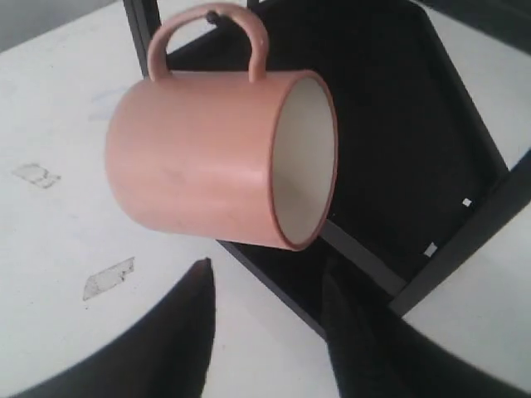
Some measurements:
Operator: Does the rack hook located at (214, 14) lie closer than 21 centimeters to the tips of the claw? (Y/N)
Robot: Y
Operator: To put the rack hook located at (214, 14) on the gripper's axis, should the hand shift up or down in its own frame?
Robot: up
